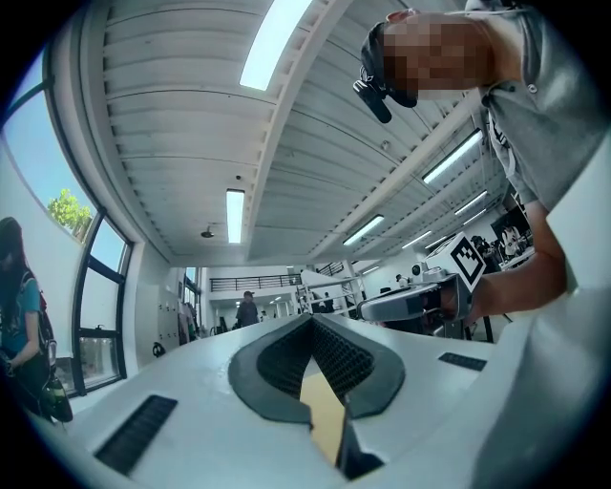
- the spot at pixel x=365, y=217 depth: 314.7 cm.
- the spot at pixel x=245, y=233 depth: 262.0 cm.
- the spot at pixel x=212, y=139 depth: 111.7 cm.
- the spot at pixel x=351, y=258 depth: 488.4 cm.
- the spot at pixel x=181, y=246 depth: 257.7 cm.
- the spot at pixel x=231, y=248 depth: 316.4 cm.
